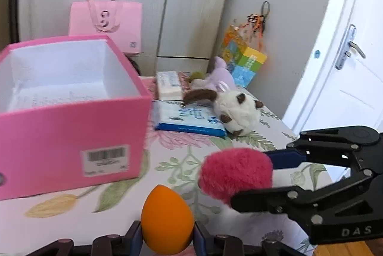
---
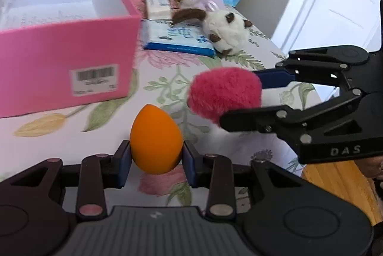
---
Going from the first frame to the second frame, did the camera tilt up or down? Down.
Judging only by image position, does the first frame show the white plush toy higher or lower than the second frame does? Lower.
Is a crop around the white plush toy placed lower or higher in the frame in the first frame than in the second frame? Lower.
